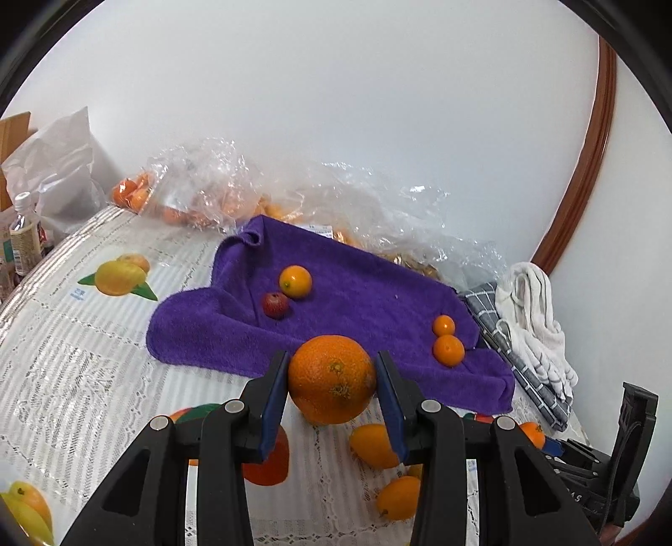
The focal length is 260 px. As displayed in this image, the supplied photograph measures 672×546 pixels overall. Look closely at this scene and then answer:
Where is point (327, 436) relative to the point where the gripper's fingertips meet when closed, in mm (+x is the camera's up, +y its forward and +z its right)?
(-66, 31, -3)

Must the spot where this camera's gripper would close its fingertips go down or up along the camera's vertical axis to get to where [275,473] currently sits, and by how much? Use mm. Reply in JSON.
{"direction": "down", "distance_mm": 74}

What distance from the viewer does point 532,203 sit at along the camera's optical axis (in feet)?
1.599

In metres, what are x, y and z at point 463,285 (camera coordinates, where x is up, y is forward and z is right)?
(0.012, 0.481, 0.270)

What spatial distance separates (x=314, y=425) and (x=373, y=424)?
0.135ft

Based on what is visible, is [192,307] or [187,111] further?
[187,111]

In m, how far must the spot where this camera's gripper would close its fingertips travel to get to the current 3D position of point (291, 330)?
0.102

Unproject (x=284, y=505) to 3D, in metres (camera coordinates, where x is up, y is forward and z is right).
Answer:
(-0.122, 0.109, -0.027)

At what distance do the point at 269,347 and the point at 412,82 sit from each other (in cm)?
47.3

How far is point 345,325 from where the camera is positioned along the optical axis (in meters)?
0.263

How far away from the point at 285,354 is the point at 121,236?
0.869 feet

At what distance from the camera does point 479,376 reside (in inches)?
8.96

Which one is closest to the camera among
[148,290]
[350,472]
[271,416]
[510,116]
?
[271,416]

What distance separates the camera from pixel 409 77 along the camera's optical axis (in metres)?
0.320

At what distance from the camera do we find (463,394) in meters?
0.226

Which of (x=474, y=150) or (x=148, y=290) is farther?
(x=474, y=150)

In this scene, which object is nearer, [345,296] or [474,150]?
[345,296]

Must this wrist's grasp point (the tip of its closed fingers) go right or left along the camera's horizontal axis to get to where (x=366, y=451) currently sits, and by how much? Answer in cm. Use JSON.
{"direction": "right", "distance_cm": 2.3}

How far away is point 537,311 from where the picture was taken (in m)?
0.352

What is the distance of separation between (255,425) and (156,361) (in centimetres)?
12.7

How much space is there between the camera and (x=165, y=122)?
0.309 meters

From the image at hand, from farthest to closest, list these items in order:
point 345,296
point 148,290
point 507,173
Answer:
point 507,173 > point 345,296 > point 148,290

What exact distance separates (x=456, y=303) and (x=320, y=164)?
1.017 feet

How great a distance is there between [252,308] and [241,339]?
59 mm

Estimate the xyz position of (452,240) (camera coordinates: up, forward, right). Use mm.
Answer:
(87, 402, 206)

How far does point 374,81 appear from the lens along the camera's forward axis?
325 mm

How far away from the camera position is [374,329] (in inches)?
10.95
